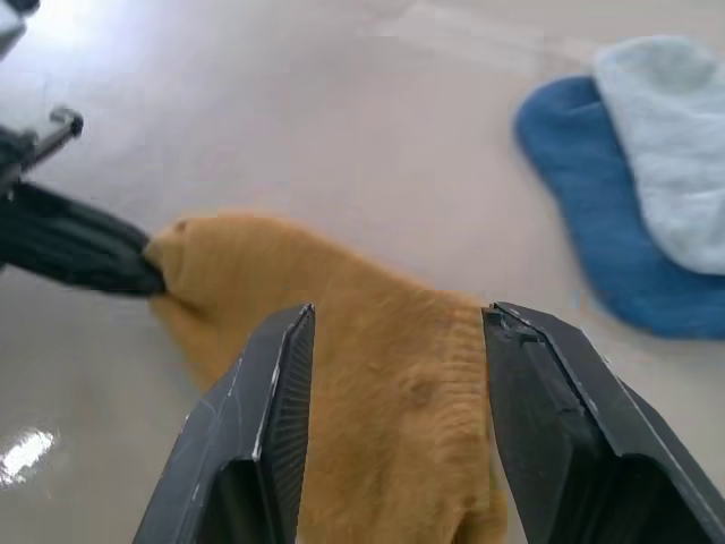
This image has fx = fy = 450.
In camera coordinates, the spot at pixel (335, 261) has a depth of 16.0 centimetres.
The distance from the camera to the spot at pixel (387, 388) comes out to 13.7 centimetres.
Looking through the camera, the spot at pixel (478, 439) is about 12.6 centimetres away.
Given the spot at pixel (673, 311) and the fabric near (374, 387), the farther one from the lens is the spot at pixel (673, 311).
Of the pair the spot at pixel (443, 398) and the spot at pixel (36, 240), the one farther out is the spot at pixel (36, 240).
